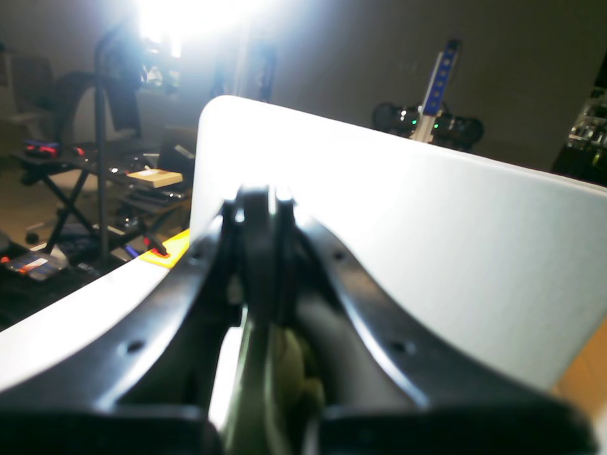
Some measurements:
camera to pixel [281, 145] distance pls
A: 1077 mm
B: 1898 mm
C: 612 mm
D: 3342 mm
C: 612 mm
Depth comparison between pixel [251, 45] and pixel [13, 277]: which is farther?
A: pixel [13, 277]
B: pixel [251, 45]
B: pixel [251, 45]
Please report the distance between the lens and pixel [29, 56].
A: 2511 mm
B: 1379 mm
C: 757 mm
A: 2511 mm
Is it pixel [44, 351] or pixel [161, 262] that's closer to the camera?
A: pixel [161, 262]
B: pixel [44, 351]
B: pixel [44, 351]
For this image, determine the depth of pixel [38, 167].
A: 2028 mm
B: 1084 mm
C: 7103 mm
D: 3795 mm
B: 1084 mm
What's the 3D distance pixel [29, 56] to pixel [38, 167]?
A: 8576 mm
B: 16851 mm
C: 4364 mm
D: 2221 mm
D: 2221 mm
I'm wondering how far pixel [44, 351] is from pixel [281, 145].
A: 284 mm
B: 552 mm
B: 552 mm
